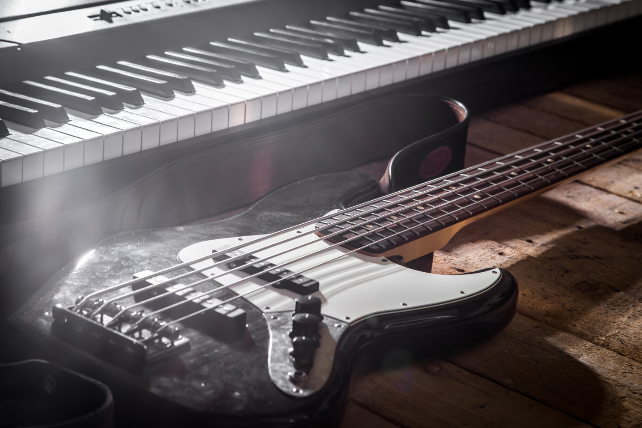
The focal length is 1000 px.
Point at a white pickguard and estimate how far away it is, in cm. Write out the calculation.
Location: (337, 276)
Edges: (178, 256), (491, 284)
Size in the image = sqrt((491 - 178)**2 + (284 - 256)**2) = 314 px
Real size ~ 24.2 cm
Distance from the camera = focal length * real size / size in the image = 1000 * 24.2 / 314 = 77.1 cm
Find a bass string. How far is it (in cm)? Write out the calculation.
Location: (256, 260)
Edges: (96, 312), (548, 164)
Size in the image = sqrt((548 - 96)**2 + (312 - 164)**2) = 476 px
Real size ~ 34.5 cm
Distance from the camera = focal length * real size / size in the image = 1000 * 34.5 / 476 = 72.5 cm
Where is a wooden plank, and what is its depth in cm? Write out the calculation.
Location: (533, 120)
Edges: (480, 113), (585, 127)
Size in the image = sqrt((585 - 480)**2 + (127 - 113)**2) = 106 px
Real size ~ 14.0 cm
Distance from the camera = focal length * real size / size in the image = 1000 * 14.0 / 106 = 132.1 cm
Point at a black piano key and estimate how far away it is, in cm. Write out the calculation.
Location: (62, 97)
Edges: (20, 84), (102, 109)
Size in the image = sqrt((102 - 20)**2 + (109 - 84)**2) = 86 px
Real size ~ 7.5 cm
Distance from the camera = focal length * real size / size in the image = 1000 * 7.5 / 86 = 87.2 cm
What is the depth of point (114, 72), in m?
0.948
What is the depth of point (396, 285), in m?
0.765
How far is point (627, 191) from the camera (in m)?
1.113
